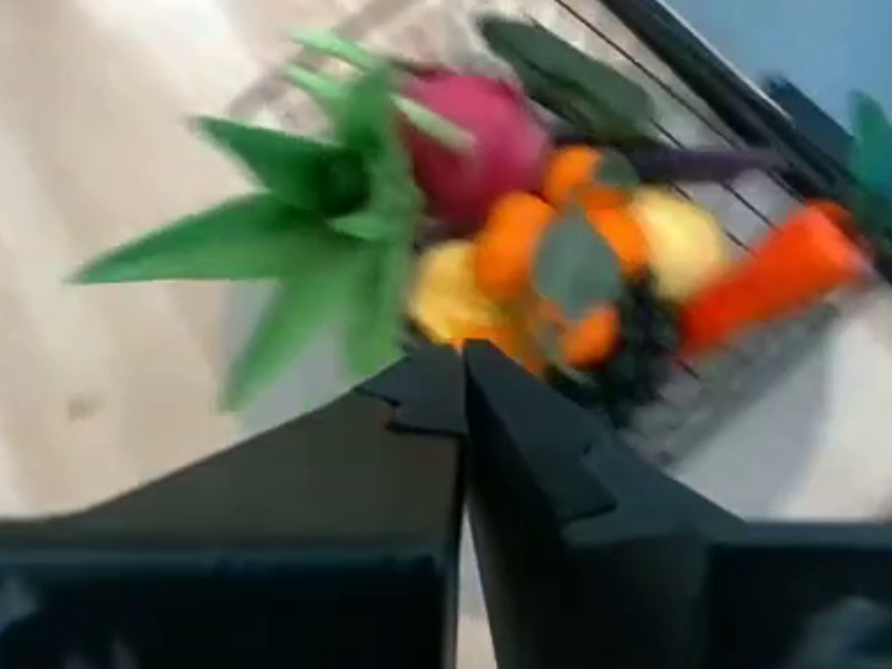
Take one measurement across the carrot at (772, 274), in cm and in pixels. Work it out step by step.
Physical size ~ 9.3 cm
Edge pixels: (679, 323), (849, 235)
Size in pixels = sqrt((849 - 679)**2 + (323 - 235)**2) = 191 px
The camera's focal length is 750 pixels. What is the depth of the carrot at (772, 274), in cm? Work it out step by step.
Distance from the camera = focal length * physical size / size in pixels = 750 * 9.3 / 191 = 36.5 cm
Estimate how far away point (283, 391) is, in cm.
47.7
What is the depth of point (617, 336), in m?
0.378
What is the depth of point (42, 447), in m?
0.486
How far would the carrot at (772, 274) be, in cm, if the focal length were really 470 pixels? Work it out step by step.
Distance from the camera = focal length * physical size / size in pixels = 470 * 9.3 / 191 = 22.9 cm
